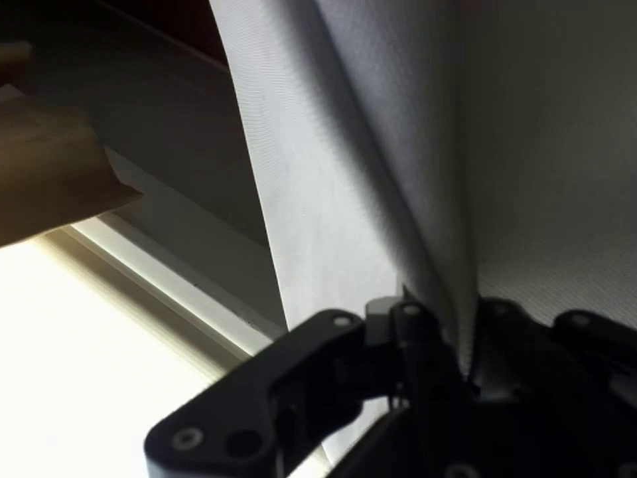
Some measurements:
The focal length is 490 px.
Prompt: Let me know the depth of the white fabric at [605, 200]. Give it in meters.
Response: Maybe 0.179 m.

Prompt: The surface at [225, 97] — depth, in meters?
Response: That's 1.309 m.

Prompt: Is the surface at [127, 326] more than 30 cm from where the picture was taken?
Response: Yes.

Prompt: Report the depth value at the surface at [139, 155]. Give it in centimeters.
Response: Looks like 99.1 cm.

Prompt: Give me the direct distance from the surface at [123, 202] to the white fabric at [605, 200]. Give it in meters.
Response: Around 0.657 m.

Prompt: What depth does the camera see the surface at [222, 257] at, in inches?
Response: It's roughly 28.3 in from the lens.

